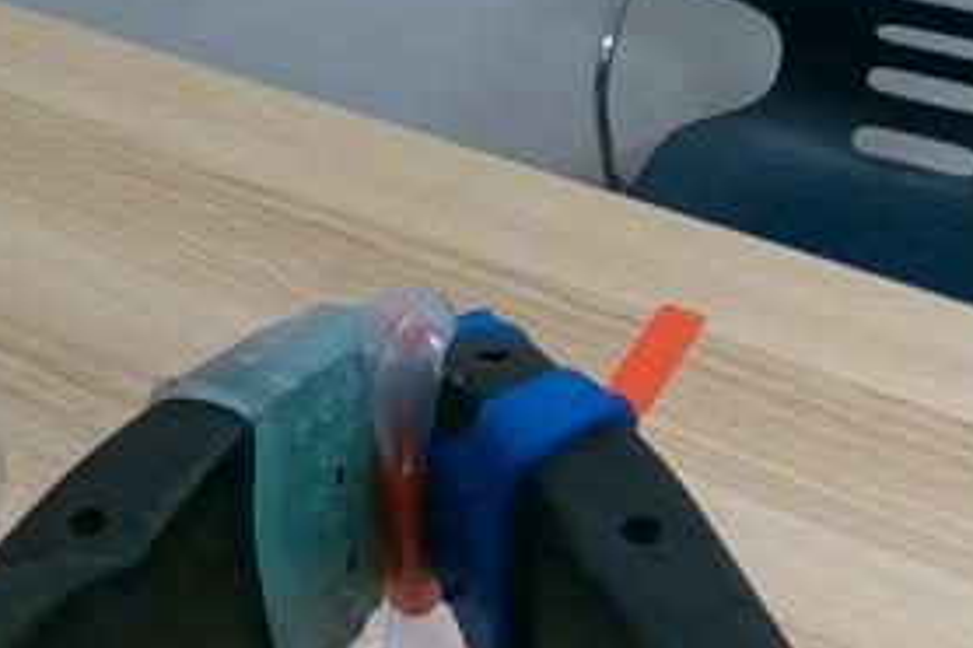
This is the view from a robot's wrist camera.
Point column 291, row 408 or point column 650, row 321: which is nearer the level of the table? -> point column 650, row 321
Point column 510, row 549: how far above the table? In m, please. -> 0.286 m
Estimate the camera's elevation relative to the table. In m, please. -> 0.363 m
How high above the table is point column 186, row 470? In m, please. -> 0.295 m
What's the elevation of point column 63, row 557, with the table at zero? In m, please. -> 0.298 m
